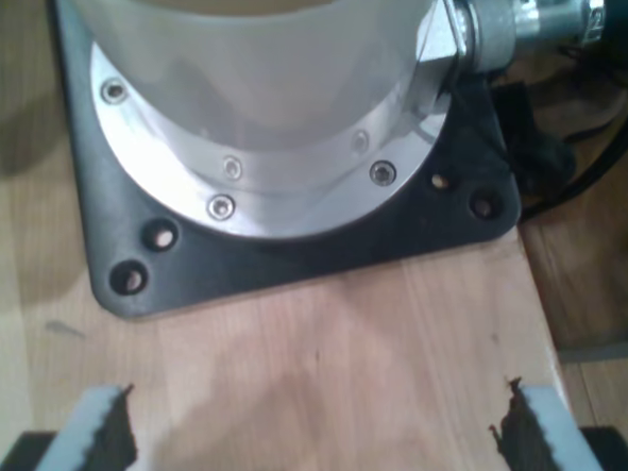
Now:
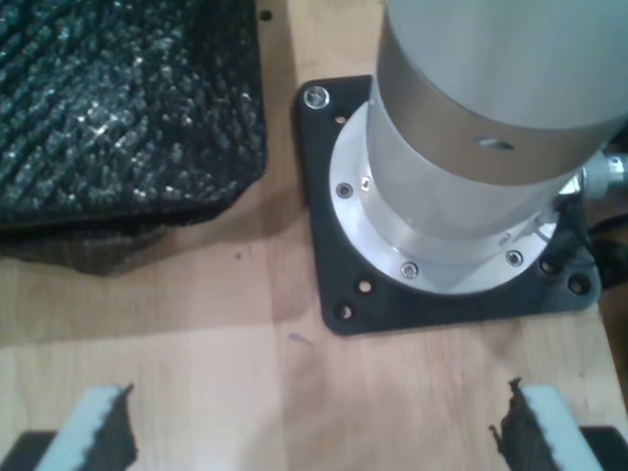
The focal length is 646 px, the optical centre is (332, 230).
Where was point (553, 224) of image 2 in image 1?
[440, 116]
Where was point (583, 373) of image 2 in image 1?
[498, 335]
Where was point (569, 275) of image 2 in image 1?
[470, 192]
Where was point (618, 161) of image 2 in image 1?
[530, 0]
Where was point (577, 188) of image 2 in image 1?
[462, 48]
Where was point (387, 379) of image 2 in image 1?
[202, 375]
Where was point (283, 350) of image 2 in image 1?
[37, 348]
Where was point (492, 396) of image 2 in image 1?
[364, 383]
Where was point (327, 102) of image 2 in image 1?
out of view
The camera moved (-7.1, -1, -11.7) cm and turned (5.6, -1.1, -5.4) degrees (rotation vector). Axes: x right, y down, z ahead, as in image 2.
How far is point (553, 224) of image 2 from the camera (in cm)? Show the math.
In image 1: (440, 116)
Lens distortion: small
Corrected for the turn = (440, 116) rotated by (-5.6, 1.1, 5.4) degrees = (459, 191)
Disparity in x = 459 - 553 = -94 px
Pixels from centre = 459 - 332 = 127 px
Depth = (focal length * move right - pixels from centre * move ahead) / disparity = (646 * (-7.1) - 127 * (-11.7)) / (-94) = (-4586.6 - (-1485.9)) / (-94) = -3100.7 / (-94) = 33.0 cm
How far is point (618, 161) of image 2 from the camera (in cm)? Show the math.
In image 1: (530, 0)
Lens distortion: small
Corrected for the turn = (530, 0) rotated by (-5.6, 1.1, 5.4) degrees = (555, 87)
Disparity in y = 87 - 161 = -74 px
Pixels from centre = 87 - 230 = -143 px
Depth = (focal length * move down - pixels from centre * move ahead) / disparity = (646 * (-1) - (-143) * (-11.7)) / (-74) = (-646 - 1673.1) / (-74) = -2319.1 / (-74) = 31.3 cm
